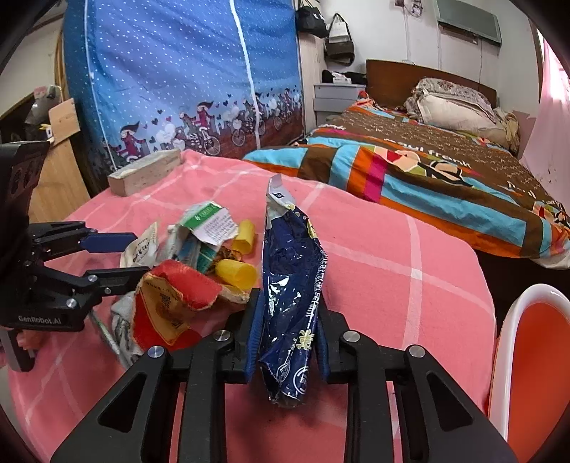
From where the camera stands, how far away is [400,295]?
4.73 inches

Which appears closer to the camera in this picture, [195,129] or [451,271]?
[451,271]

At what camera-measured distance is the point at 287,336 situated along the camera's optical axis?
0.085 meters

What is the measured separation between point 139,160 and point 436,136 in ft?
4.508

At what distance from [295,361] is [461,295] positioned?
0.135 meters

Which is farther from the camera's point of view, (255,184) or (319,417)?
(255,184)

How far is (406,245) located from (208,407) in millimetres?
168

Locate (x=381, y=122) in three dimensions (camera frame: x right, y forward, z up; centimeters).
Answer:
(59.1, 109.0, 69.1)

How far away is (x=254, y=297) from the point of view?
0.320ft

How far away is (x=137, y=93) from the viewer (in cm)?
52.4

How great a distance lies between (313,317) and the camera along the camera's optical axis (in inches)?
3.39

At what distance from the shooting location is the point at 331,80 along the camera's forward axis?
1.667 m

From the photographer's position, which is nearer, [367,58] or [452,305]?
[452,305]

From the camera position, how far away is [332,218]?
18.6 centimetres

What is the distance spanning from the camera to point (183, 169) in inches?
12.09

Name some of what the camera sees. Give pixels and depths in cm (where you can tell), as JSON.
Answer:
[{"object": "bench", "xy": [392, 256], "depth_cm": 14.6}, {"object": "orange bin", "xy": [531, 352]}, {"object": "blue snack bag", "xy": [292, 295], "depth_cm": 10.4}]

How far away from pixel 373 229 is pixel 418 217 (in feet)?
1.016

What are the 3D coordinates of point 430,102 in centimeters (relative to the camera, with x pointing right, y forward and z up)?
(111.6, 113.0, 102.4)
